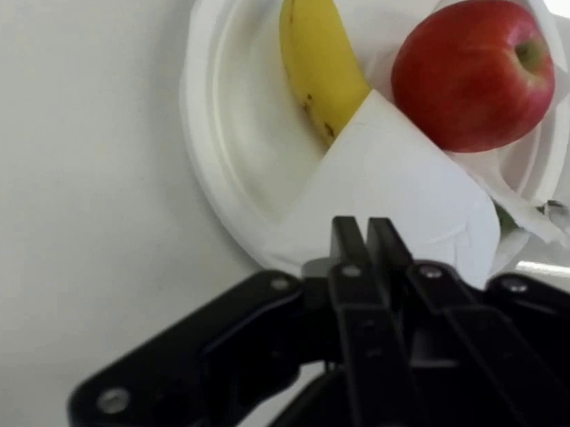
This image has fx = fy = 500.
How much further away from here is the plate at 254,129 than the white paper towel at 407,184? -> The plate at 254,129 is 5 cm farther back.
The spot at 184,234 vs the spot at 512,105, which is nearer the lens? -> The spot at 512,105 sits closer.
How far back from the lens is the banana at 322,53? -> Estimated at 25 cm.
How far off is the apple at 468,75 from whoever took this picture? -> The apple at 468,75 sits about 23 cm away.
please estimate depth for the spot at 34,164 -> Roughly 24 cm.
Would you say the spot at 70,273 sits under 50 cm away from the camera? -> Yes.
